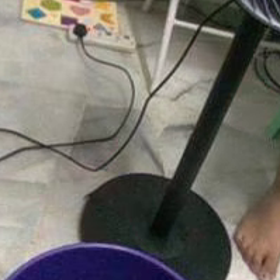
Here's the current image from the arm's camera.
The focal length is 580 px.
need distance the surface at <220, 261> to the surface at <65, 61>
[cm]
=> 61.8
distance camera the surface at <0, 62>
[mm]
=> 1335
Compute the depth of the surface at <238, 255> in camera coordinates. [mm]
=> 1147
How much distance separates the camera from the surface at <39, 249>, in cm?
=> 102.5
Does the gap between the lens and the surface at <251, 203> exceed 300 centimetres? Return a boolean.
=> false
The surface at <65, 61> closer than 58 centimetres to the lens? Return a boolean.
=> false
